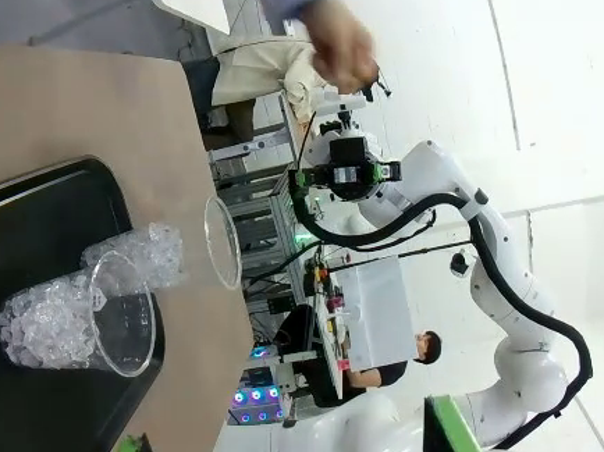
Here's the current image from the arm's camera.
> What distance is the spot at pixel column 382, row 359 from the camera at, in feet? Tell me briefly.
Roughly 8 feet from the viewpoint.
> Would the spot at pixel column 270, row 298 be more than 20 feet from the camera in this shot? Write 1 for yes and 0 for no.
0
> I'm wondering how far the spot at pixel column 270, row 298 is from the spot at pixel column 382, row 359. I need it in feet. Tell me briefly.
~2 feet
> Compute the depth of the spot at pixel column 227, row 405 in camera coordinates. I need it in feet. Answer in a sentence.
The camera is 3 feet from the spot at pixel column 227, row 405.
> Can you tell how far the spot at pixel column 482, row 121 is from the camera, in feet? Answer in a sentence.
I'd estimate 12 feet.
